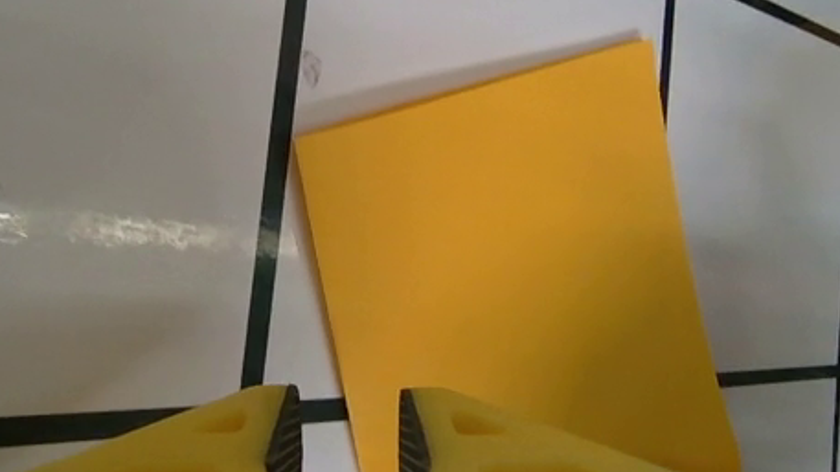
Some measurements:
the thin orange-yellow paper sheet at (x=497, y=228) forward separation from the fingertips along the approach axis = 52 mm
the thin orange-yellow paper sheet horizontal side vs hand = Right
